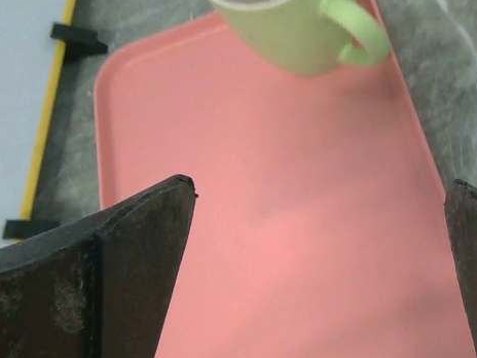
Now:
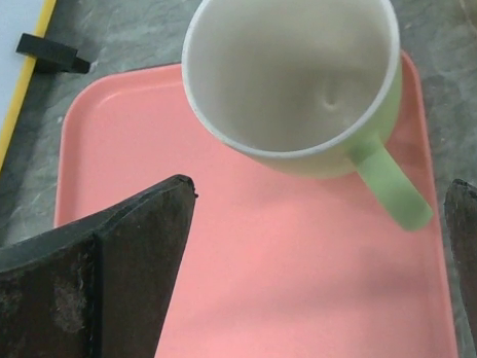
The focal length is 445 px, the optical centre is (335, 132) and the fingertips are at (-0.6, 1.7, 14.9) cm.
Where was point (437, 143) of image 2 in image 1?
[396, 38]
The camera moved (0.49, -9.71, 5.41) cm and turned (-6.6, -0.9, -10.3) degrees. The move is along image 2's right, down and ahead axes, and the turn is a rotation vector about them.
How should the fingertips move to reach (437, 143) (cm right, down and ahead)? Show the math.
Same point in image 1: (396, 38)
Lens distortion: small
Without the rotation = (396, 38) rotated by (6.6, 0.9, 10.3) degrees = (426, -3)
Disparity in y = -3 − 143 = -146 px
Pixels from centre = -3 − 132 = -135 px
Depth = (focal length × move down − pixels from centre × move ahead) ÷ disparity = (445 × (-9.71) − (-135) × 5.41) ÷ (-146) = (-4320.95 − (-730.35)) ÷ (-146) = -3590.6 ÷ (-146) = 24.6 cm
Right of the camera = (x − centre x) × depth ÷ focal length = (437 − 335) × 24.6 ÷ 445 = 5.6 cm
Down from the camera = (y − centre y) × depth ÷ focal length = (143 − 132) × 24.6 ÷ 445 = 0.6 cm
Offset = (right, down, depth) − fingertips = (5.6, 0.6, 24.6) − (-0.6, 1.7, 14.9) = (6.2, -1.1, 9.7) cm
If I closed now, would that point be between the fingertips? no
